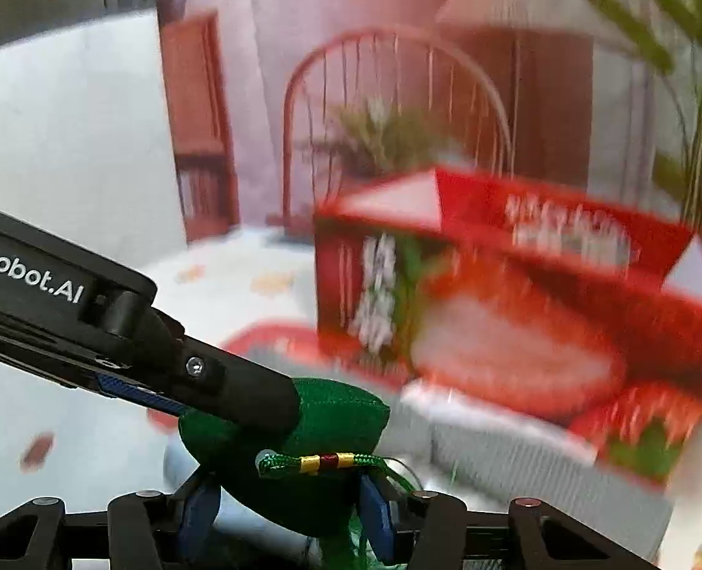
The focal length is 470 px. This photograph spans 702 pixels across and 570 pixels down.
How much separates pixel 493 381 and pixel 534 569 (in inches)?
10.47

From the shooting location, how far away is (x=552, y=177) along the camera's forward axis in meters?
0.621

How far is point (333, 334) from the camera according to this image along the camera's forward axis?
38.9cm

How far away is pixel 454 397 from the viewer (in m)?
0.335

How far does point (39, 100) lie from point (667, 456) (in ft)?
4.408

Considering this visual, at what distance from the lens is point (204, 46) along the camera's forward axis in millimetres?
851

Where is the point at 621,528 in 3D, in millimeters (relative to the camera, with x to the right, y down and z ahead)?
(144, 115, 189)

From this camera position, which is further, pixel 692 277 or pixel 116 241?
pixel 116 241

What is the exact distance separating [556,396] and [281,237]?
49.9 cm

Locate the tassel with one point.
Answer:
(360, 558)

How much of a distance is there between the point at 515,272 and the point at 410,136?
491mm

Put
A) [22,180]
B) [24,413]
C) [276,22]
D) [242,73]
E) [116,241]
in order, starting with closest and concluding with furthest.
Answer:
1. [24,413]
2. [276,22]
3. [242,73]
4. [22,180]
5. [116,241]

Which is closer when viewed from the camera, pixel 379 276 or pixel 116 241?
pixel 379 276

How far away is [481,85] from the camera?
62.4 centimetres

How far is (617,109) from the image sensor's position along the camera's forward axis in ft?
1.745

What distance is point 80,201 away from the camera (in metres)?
1.084

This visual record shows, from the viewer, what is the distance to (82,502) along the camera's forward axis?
0.780ft

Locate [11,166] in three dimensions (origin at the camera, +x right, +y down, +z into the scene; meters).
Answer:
(-0.832, -0.340, 0.938)
